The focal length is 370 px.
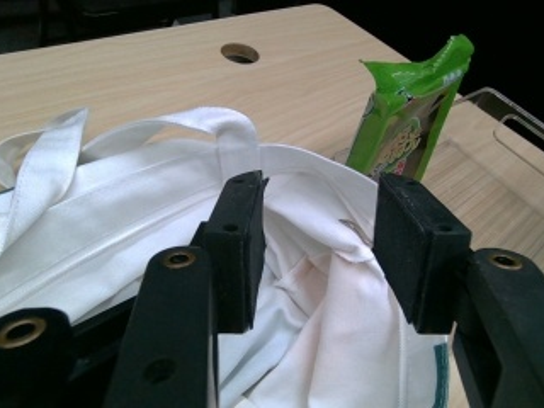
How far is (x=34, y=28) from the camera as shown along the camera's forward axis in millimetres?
1460

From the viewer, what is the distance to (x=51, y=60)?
15.32 inches

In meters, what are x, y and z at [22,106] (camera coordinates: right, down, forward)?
(-0.221, -0.087, 0.339)

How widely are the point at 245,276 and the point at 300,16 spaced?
1.942ft

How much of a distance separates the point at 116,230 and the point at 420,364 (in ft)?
0.560

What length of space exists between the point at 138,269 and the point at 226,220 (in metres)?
0.141

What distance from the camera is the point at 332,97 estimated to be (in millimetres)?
451

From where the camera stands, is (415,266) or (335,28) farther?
(335,28)

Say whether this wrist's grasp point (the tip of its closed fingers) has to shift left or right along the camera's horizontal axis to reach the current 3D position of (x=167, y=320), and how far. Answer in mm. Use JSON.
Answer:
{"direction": "left", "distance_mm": 34}

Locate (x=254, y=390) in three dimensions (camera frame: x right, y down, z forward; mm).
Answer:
(-10, 106, 210)

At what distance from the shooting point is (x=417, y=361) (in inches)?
7.10

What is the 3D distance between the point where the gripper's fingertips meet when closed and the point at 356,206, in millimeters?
122

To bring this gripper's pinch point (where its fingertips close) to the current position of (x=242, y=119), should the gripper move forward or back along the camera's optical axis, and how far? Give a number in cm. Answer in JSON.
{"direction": "forward", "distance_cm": 8.8}

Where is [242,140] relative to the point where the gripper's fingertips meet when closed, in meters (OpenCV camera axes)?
(-0.034, -0.042, 0.095)

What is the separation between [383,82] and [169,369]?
0.676 feet

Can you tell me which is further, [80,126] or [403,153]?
[403,153]

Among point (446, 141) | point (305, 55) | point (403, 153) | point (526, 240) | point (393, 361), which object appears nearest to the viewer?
point (393, 361)

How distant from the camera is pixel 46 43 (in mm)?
1159

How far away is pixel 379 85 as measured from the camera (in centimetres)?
21.3

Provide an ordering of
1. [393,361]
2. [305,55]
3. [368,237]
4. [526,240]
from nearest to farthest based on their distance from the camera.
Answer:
1. [393,361]
2. [368,237]
3. [526,240]
4. [305,55]

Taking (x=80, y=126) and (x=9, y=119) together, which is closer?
(x=80, y=126)

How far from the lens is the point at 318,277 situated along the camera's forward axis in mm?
256

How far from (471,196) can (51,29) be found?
132.5 centimetres

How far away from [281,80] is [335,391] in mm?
357

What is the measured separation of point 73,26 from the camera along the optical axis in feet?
3.021

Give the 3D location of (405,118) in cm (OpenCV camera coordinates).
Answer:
(8.9, -5.7, 23.9)

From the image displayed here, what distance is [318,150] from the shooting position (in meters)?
0.383
